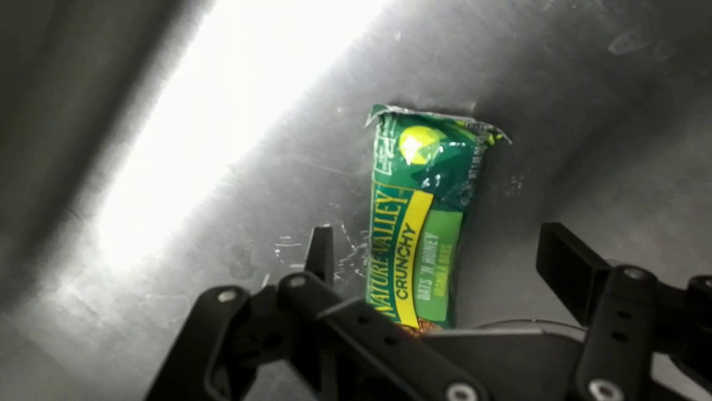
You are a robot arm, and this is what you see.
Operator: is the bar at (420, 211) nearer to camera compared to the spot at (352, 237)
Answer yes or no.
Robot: yes
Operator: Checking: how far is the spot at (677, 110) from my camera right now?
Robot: 0.144 metres
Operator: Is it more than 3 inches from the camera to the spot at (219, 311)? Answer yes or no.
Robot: yes
